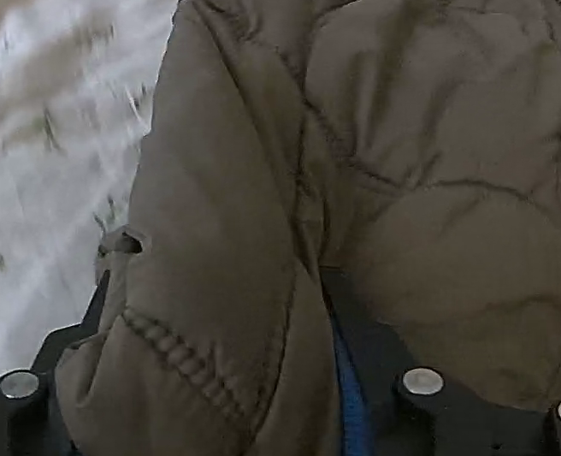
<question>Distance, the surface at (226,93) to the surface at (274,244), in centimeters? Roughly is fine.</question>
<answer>4 cm</answer>
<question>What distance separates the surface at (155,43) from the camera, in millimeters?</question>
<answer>251 mm</answer>
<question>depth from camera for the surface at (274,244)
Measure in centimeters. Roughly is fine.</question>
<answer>10 cm</answer>
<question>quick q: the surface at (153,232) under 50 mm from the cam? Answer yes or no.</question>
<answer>no</answer>
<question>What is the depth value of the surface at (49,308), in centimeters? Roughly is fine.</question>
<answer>16 cm</answer>
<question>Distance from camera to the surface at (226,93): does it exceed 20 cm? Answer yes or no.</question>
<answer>no</answer>
